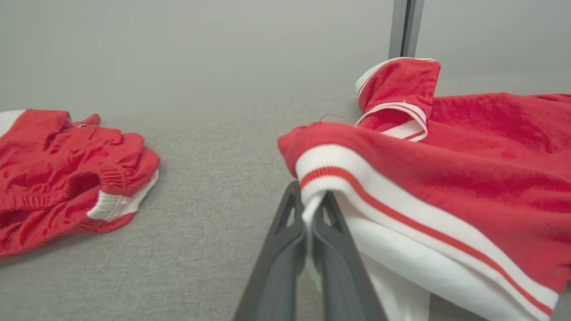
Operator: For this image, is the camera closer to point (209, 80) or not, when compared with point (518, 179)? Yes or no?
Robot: No
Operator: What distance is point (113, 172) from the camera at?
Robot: Maybe 8.9 in.
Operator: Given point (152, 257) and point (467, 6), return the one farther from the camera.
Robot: Looks like point (467, 6).
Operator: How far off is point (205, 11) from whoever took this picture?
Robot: I'd say 23.8 in.
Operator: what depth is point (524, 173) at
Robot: Looks like 6.9 in.
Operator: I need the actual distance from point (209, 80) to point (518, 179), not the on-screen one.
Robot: About 25.4 in.
